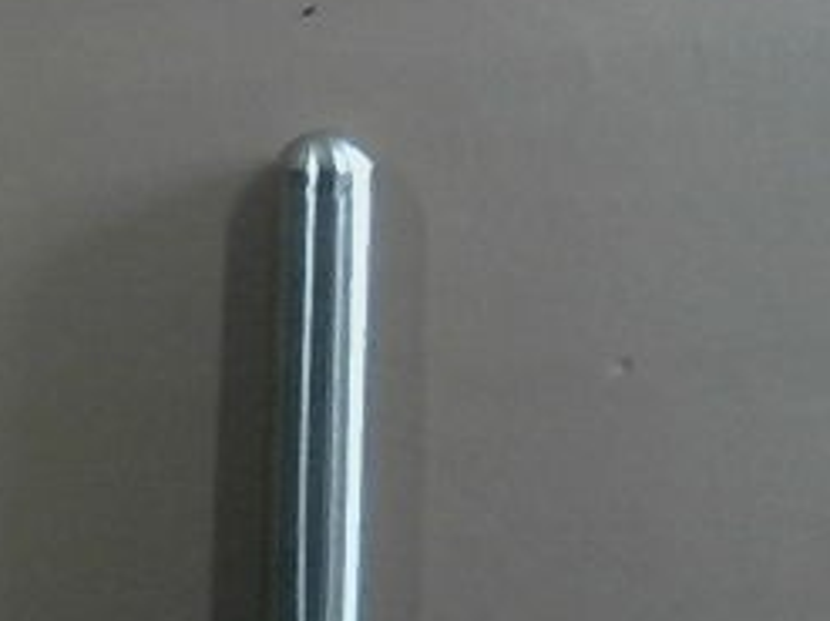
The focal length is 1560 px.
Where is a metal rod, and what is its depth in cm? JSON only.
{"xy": [314, 579], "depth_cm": 37.2}
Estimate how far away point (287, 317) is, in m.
0.371
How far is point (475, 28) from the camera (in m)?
0.371
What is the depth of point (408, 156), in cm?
37.2
